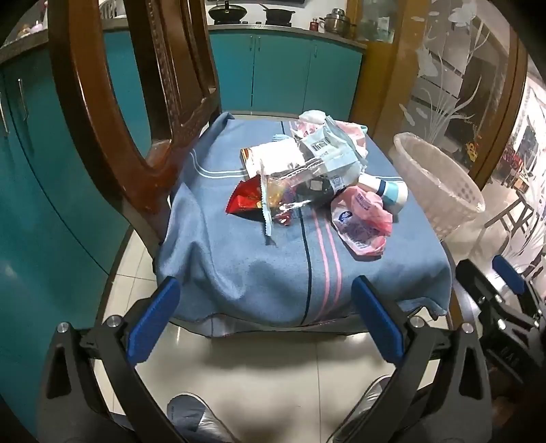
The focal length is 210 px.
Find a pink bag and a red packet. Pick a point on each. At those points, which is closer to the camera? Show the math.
Pink bag: pixel (361, 220), depth: about 21.8 cm
Red packet: pixel (245, 197), depth: about 25.9 cm
Depths: 21.8 < 25.9
Answer: pink bag
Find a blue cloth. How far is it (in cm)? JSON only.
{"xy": [292, 282], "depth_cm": 21.5}
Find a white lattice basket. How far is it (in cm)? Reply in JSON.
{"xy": [440, 186], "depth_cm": 27.3}
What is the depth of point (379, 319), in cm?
7.3
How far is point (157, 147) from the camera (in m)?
0.202
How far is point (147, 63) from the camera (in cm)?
15.4
